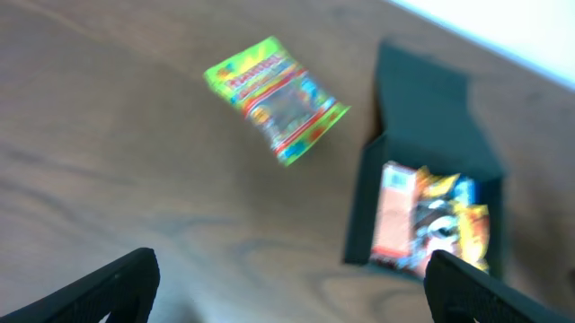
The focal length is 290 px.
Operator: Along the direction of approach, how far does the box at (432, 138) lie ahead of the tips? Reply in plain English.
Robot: In the gripper's forward direction, the gap from the tips to the box at (432, 138) measures 32.6 cm.
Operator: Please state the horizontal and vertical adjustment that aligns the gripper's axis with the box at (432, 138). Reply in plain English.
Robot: To center the box at (432, 138) on the tool axis, the gripper moves 20.8 cm to the right and 8.4 cm down.
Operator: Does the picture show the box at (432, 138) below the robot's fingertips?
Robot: No.
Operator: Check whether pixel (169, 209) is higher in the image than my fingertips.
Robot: Yes.
